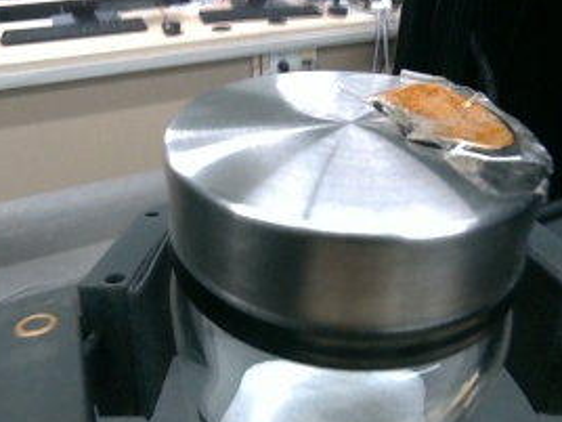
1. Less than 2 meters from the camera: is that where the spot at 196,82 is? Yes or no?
yes
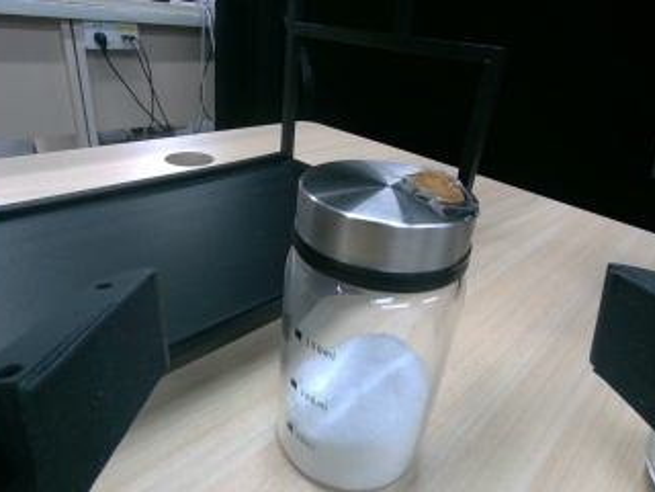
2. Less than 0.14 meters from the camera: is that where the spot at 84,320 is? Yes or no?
yes
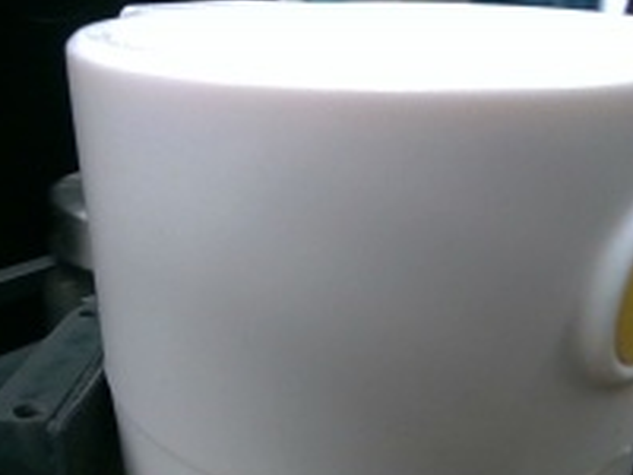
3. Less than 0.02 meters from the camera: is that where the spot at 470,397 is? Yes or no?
no
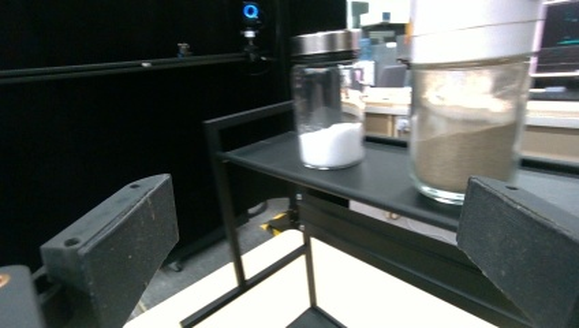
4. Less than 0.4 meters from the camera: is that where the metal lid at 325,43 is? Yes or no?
yes
